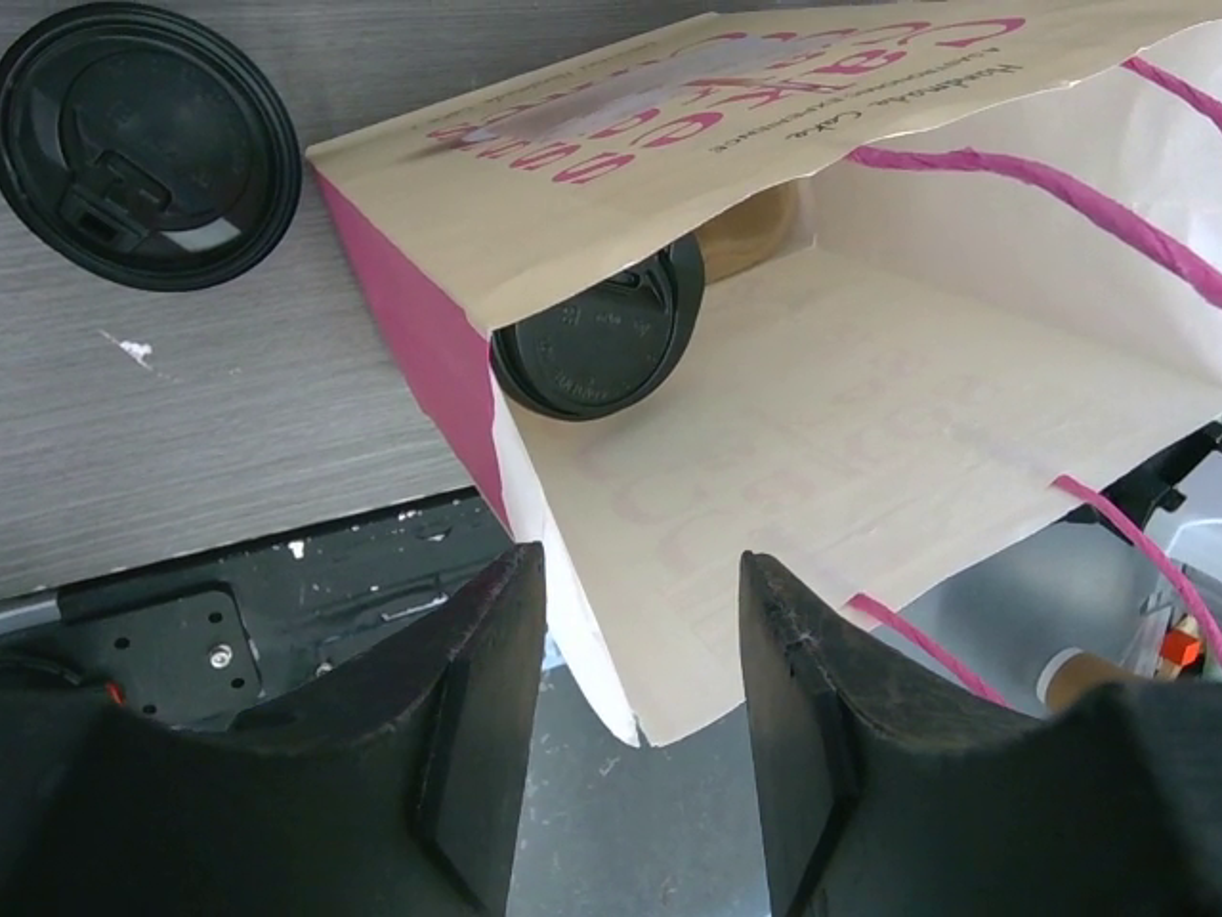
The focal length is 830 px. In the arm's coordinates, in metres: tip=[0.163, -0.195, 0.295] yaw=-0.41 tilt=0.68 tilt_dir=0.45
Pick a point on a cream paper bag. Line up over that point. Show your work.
Cream paper bag: pixel (959, 352)
Going straight down, the gripper lands at: (361, 302)
Error right in the image ≈ 0.189 m
Error up in the image ≈ -0.005 m
Image right, in the arm's axes = (cos(yaw), sin(yaw)) = (cos(-0.41), sin(-0.41)) = (0.917, -0.399)
Image up, in the arm's axes = (-sin(yaw), cos(yaw)) = (0.399, 0.917)
Move = error right * image right + error up * image up = 0.189 * (0.917, -0.399) + (-0.005) * (0.399, 0.917) = (0.171, -0.080) m
New position = tip + move = (0.163, -0.195) + (0.171, -0.080) = (0.334, -0.275) m
Length of the move = sqrt(0.171^2 + (-0.080)^2) = 0.189 m
Already lined up (within 0.02 m)? 0.189 >= 0.02, so no
